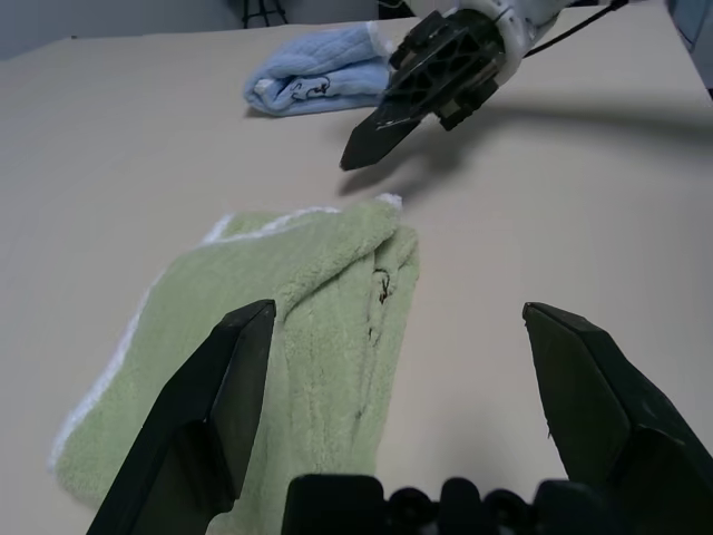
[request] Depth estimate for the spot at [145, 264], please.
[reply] ~0.295 meters
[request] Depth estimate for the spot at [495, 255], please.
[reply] ~0.258 meters
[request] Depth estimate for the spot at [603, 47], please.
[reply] ~0.484 meters
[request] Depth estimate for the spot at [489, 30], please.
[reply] ~0.278 meters
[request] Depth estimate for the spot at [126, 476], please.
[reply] ~0.064 meters
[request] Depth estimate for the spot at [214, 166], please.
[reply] ~0.392 meters
